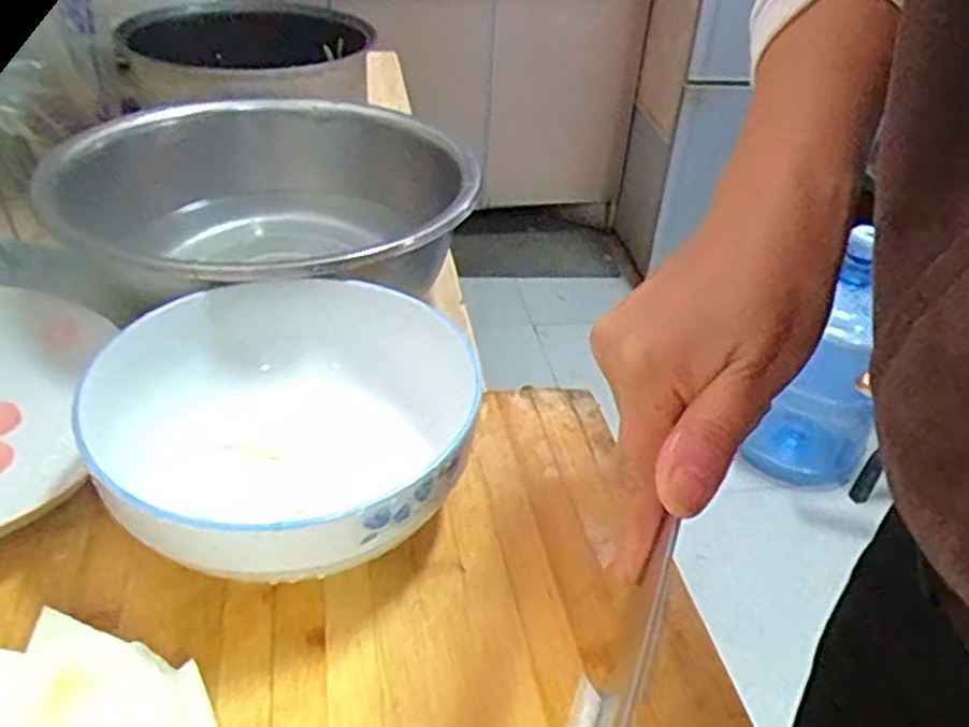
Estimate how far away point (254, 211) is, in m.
0.530
